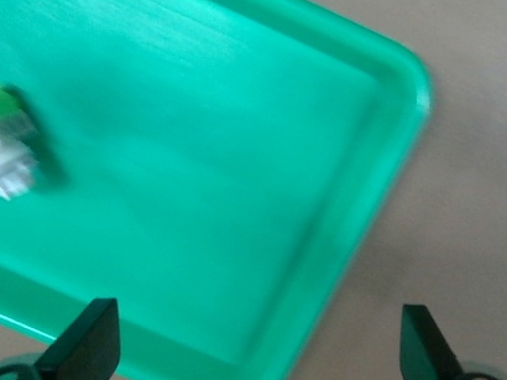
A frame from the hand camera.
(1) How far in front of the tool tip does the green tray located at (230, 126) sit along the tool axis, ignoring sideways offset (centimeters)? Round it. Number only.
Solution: 12
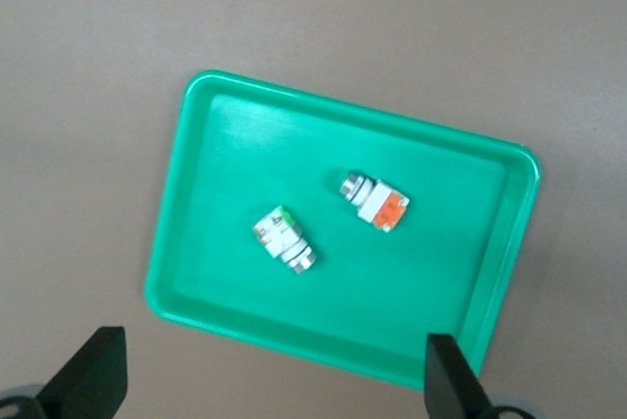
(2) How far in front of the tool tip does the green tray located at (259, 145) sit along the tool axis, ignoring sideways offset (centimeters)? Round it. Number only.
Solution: 34
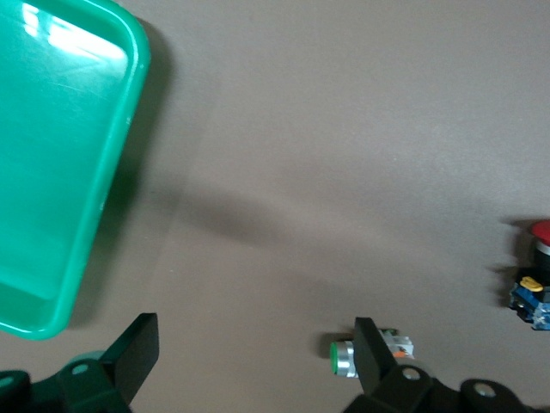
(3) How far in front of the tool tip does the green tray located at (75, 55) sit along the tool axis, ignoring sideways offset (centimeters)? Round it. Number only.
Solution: 8
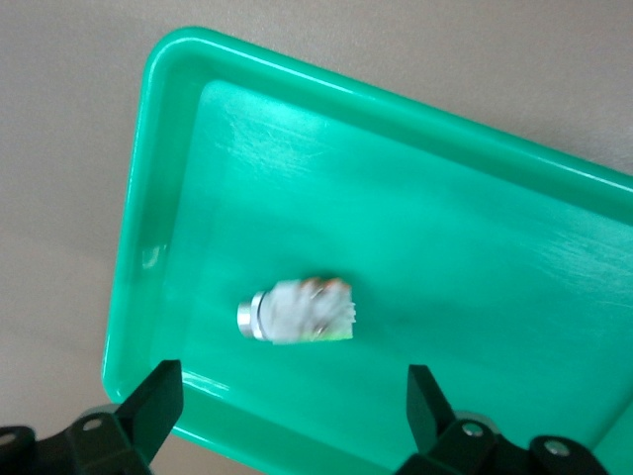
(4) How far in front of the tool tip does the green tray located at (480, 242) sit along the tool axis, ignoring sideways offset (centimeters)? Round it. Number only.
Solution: 5
